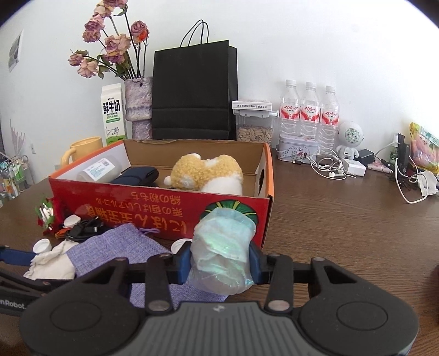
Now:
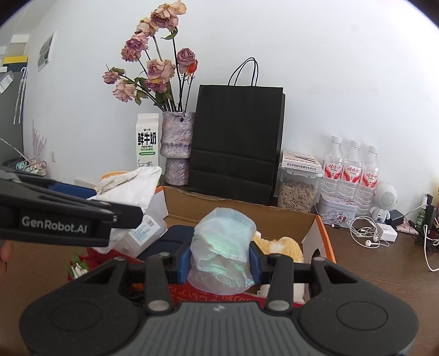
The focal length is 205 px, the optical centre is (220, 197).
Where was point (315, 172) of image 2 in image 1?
[266, 110]
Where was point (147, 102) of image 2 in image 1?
[109, 74]
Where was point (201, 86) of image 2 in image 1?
[156, 52]
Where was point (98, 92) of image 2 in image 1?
[65, 77]
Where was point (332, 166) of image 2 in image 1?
[288, 107]
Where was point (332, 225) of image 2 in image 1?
[293, 161]
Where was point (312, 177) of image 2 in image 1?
[265, 116]
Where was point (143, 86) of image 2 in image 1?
[105, 61]
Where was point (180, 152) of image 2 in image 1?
[143, 114]
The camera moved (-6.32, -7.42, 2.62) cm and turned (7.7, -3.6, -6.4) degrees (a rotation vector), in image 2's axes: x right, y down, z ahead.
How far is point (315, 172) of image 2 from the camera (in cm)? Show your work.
Match in image 1: (266, 110)
Lens distortion: too large to triangulate
Depth by eye ≈ 43.9 cm
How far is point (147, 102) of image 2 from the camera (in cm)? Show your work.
Match in image 1: (109, 74)
Lens distortion: too large to triangulate
Depth by eye ≈ 73.4 cm
